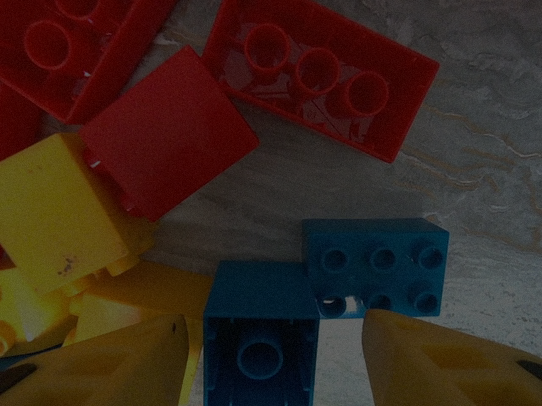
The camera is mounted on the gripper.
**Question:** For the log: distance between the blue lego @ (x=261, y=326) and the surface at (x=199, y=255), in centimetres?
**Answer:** around 4.4 centimetres

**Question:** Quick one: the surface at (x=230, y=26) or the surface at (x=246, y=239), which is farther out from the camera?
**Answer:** the surface at (x=246, y=239)

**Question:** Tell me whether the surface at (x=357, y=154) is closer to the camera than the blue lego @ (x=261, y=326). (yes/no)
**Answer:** no

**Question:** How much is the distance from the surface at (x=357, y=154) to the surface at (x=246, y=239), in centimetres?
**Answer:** around 5.3 centimetres

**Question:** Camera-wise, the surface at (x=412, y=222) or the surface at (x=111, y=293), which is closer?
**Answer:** the surface at (x=111, y=293)

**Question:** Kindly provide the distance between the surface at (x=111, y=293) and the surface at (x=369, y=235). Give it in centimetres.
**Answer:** around 8.3 centimetres

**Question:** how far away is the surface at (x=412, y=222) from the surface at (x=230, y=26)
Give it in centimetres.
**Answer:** around 9.1 centimetres

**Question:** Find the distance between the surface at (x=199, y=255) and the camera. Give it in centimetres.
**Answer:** around 12.9 centimetres

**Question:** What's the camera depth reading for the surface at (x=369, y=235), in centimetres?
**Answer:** around 10.9 centimetres

